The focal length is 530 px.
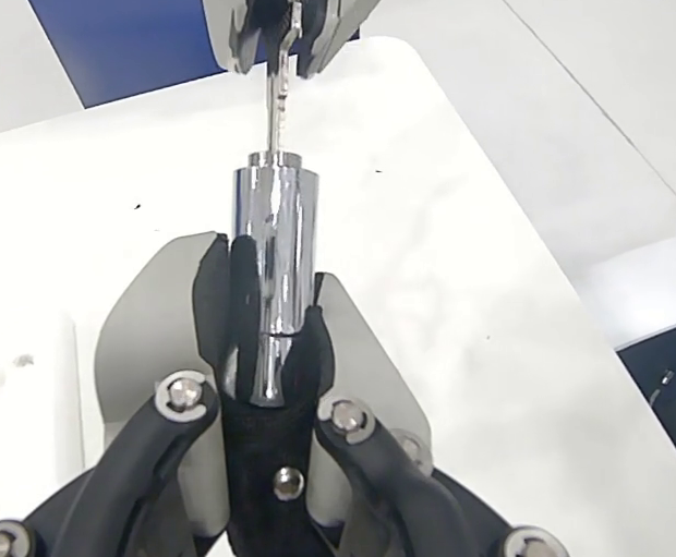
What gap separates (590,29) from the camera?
1.71m

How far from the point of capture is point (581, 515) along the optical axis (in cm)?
35.3

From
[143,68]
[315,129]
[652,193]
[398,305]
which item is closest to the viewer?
[398,305]

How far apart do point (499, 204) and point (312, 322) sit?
0.44m

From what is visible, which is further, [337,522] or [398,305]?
[398,305]

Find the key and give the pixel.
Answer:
(281,99)

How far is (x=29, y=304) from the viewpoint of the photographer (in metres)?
0.46

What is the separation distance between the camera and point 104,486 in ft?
0.24

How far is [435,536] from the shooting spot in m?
0.07

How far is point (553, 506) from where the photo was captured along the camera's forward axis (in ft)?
1.17

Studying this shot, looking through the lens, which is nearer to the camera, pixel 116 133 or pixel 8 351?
pixel 8 351

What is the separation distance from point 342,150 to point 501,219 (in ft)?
0.58

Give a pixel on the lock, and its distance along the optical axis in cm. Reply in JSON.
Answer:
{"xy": [272, 212], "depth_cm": 11.2}

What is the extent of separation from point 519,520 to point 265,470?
1.014ft

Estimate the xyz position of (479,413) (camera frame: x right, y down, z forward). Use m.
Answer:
(0.103, 0.099, 0.395)

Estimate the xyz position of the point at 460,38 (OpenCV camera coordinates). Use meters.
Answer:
(0.389, -0.763, 1.715)

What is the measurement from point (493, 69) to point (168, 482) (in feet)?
5.73

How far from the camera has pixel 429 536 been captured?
7.1cm

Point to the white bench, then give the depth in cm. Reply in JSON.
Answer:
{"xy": [472, 267], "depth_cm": 47.2}

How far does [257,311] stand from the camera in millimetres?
106
